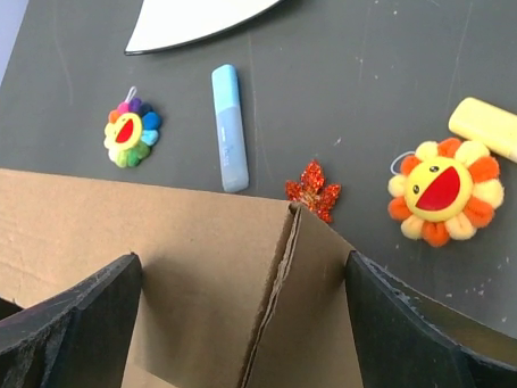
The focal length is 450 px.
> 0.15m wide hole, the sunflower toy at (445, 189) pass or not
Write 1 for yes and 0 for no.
1
